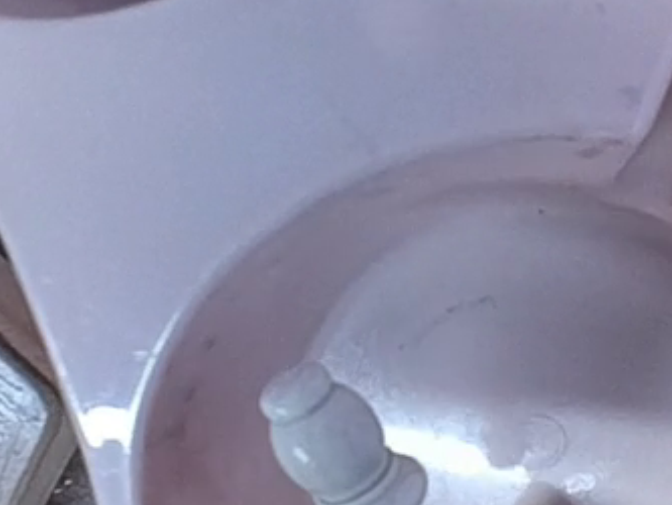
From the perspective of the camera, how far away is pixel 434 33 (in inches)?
2.86

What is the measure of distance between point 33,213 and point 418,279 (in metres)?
0.066

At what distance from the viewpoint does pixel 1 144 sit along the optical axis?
8.8 centimetres

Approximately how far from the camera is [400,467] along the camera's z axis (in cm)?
7.6

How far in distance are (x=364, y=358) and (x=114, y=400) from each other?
0.164 ft

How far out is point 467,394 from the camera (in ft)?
0.410

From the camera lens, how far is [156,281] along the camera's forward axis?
0.284 feet

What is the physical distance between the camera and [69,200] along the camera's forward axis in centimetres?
8.7

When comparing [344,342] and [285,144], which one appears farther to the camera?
[344,342]

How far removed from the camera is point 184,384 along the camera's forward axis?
9.8 centimetres

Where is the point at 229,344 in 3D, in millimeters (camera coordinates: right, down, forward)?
(-16, 14, 101)

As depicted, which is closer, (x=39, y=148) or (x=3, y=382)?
(x=39, y=148)

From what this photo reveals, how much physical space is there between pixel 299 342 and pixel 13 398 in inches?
2.51

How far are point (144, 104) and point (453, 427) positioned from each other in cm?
8.3

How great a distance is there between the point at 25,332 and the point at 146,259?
0.222 ft

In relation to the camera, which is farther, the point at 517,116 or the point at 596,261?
the point at 596,261

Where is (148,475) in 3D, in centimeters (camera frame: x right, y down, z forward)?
(-2.9, 3.4, 9.8)

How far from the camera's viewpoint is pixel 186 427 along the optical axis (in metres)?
0.103

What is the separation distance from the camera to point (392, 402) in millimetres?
128

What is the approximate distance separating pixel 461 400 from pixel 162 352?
6.1 centimetres

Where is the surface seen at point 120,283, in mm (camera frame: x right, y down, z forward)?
(-29, 4, 88)
